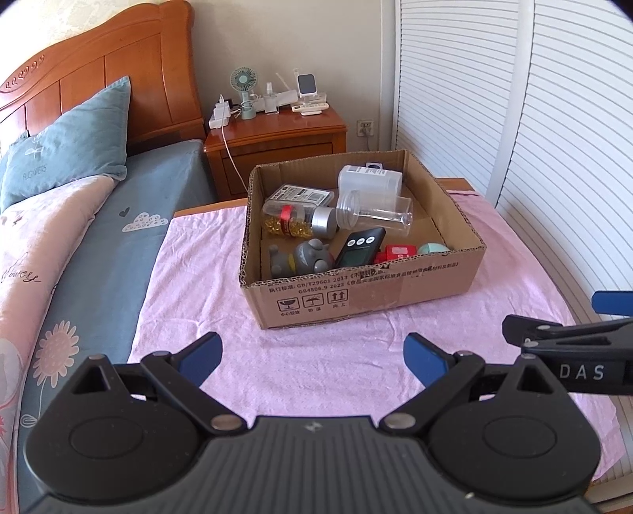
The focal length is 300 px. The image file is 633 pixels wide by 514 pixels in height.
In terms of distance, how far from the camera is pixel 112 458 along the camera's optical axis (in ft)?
0.13

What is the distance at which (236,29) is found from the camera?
0.88 metres

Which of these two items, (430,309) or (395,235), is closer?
(430,309)

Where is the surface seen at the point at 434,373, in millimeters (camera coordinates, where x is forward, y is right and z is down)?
(106, 49, 43)

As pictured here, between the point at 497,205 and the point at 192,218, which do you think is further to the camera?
the point at 497,205

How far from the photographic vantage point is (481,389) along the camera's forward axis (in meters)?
0.08

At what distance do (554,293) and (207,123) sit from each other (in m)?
1.18

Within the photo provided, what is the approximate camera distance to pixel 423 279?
285mm

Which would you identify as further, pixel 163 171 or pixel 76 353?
pixel 163 171

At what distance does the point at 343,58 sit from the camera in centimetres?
105.0

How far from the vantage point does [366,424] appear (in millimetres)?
59

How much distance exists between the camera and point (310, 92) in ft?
3.12

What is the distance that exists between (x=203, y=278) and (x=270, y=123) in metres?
0.76

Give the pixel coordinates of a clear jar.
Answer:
(374, 212)

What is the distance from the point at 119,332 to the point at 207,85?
1.06 m

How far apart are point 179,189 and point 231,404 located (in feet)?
2.13

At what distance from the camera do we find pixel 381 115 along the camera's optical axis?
4.123ft

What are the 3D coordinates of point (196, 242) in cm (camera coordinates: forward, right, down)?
(42.5, -17.7, -3.6)
